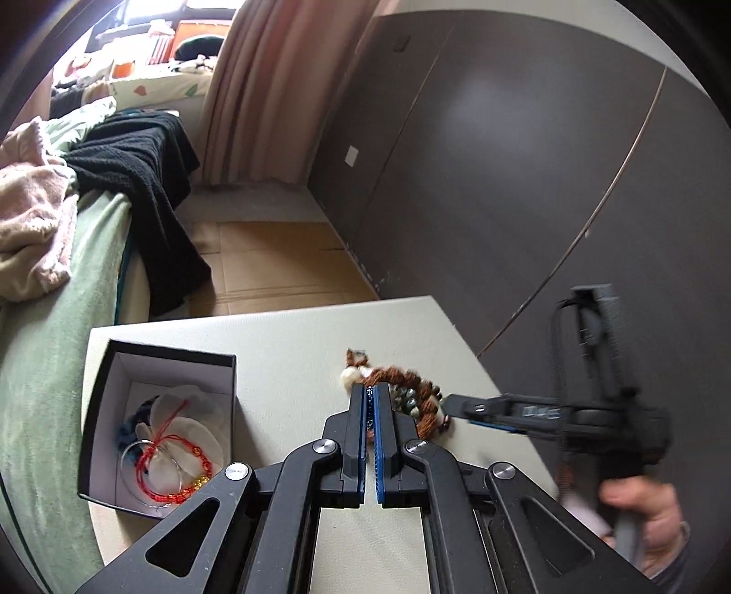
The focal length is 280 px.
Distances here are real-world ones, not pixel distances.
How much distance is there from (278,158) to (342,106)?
17.73 inches

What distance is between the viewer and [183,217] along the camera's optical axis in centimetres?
100.8

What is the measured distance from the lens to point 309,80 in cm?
100.0

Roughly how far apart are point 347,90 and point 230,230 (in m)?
0.948

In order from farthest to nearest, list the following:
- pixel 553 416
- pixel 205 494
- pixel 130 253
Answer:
1. pixel 130 253
2. pixel 553 416
3. pixel 205 494

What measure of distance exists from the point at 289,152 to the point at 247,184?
300 mm

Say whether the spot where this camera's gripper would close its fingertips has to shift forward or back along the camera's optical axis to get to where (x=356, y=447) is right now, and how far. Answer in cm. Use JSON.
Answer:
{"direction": "back", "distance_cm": 4.9}

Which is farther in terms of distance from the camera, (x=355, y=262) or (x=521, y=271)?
(x=355, y=262)

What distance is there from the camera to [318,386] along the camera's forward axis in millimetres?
251

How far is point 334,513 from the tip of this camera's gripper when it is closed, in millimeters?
126

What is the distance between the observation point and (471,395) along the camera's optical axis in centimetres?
30.6

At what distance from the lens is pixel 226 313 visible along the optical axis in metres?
0.793

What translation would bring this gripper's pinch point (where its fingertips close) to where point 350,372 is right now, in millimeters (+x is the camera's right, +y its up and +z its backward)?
(-16, -17, -131)

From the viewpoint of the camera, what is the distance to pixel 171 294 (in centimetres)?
65.6

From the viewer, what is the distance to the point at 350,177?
1180 millimetres

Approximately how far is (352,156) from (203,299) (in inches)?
35.40

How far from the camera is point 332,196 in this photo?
52.47 inches

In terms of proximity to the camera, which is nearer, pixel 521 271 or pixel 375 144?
pixel 521 271

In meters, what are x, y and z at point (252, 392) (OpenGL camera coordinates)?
(-0.099, -0.064, -0.222)

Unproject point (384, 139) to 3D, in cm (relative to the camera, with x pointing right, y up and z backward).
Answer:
(6.5, 71.2, -96.1)

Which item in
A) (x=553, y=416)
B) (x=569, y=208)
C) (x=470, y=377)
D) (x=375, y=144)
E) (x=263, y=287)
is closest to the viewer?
(x=553, y=416)

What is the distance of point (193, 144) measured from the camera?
983mm

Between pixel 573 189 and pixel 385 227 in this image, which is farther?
pixel 385 227

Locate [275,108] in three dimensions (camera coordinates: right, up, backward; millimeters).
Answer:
(-461, 1042, -1062)

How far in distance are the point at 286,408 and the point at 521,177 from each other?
0.703 meters

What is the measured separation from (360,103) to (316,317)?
125.4 centimetres

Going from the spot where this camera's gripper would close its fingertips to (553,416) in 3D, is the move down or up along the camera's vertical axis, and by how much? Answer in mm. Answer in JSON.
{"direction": "down", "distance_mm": 22}
